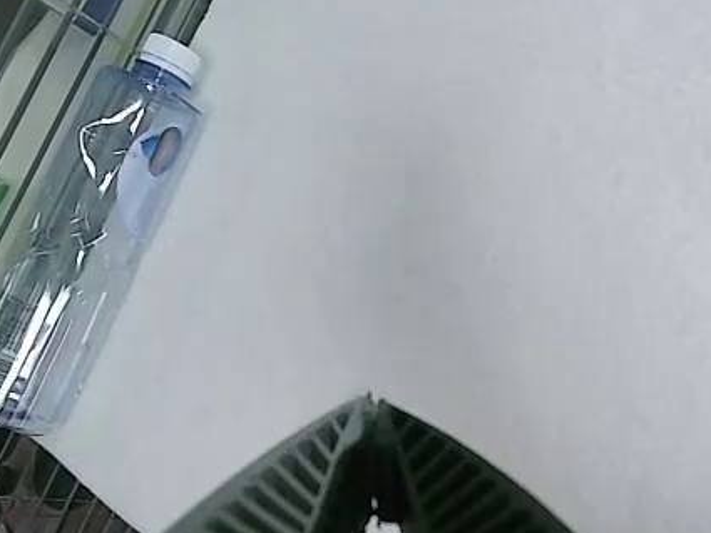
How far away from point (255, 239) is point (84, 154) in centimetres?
10.5

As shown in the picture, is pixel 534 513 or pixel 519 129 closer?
pixel 534 513

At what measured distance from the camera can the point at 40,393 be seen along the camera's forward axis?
43.0cm

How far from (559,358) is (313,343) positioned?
125mm

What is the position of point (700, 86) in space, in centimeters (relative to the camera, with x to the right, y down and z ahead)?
(14.0, -7.4, 29.9)

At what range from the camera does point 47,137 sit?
0.499 metres

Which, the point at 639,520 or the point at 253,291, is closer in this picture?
the point at 639,520

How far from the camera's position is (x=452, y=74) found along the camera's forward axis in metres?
0.372

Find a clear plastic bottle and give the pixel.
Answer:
[84,238]

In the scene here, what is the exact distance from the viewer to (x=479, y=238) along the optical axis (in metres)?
0.335

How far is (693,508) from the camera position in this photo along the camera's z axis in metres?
0.254

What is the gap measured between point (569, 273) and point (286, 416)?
0.151 meters

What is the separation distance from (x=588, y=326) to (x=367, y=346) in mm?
105

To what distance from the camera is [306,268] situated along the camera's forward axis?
38.6cm

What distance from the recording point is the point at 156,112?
0.443 m

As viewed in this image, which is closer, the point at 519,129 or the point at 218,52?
the point at 519,129

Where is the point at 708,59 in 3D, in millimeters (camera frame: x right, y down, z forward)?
(144, -85, 300)

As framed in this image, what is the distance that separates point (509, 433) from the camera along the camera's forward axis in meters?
0.300
